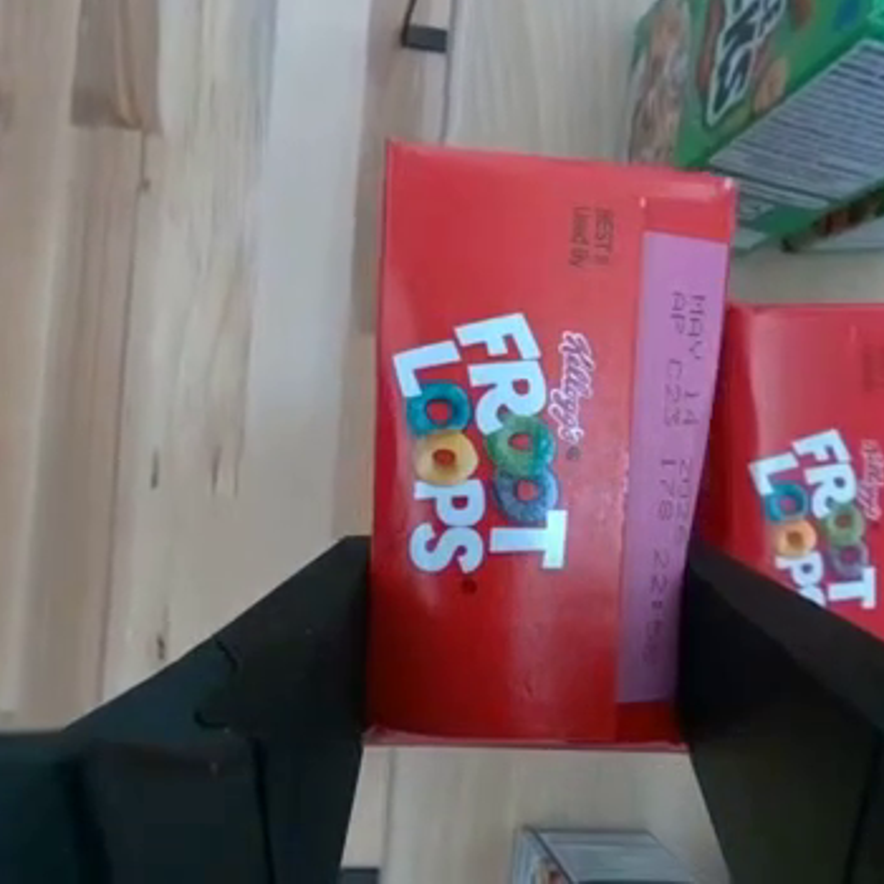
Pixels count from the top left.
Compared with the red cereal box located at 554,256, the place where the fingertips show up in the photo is lower.
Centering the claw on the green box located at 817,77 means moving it 6.3 centimeters to the right and 6.6 centimeters up.
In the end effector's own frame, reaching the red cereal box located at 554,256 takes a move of 0.3 centimeters to the right, 4.3 centimeters up and 0.4 centimeters back.
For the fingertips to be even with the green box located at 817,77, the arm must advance 7.4 centimeters.
